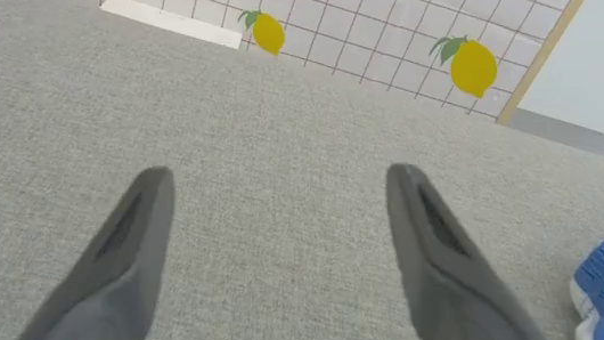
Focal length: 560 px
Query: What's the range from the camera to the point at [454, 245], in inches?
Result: approx. 3.5in
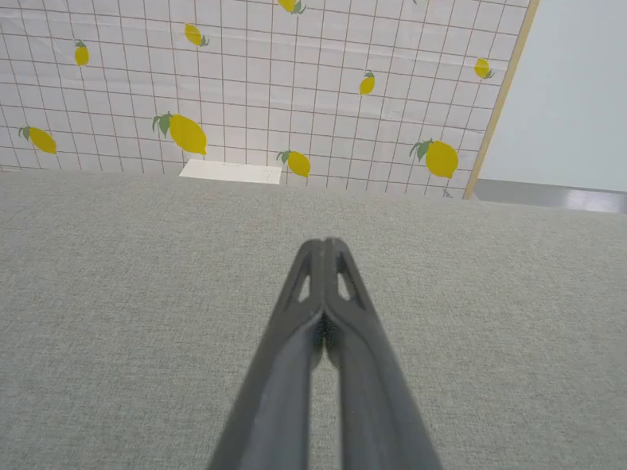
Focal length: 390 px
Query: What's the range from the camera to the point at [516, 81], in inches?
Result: approx. 37.7in
